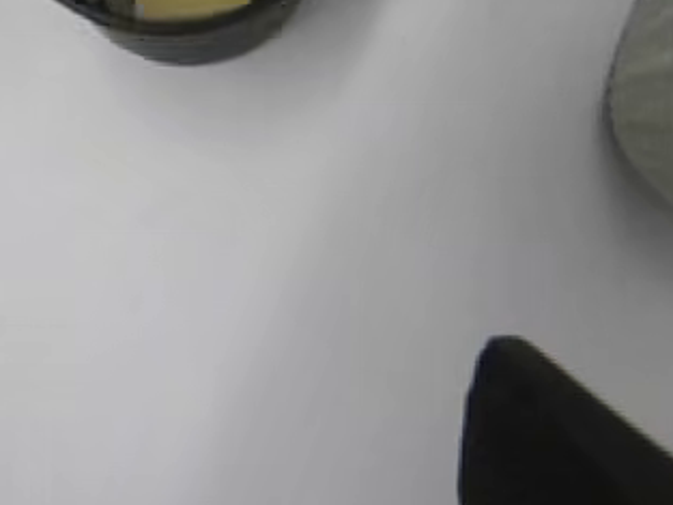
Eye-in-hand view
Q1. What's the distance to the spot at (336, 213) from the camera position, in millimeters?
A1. The depth is 320 millimeters.

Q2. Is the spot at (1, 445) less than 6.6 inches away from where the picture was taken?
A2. no

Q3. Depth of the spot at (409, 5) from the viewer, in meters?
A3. The depth is 0.315 meters.

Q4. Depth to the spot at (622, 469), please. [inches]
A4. Maybe 3.7 inches.

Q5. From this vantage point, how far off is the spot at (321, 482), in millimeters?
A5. Somewhere near 328 millimeters.

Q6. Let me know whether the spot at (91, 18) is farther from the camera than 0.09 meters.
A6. yes

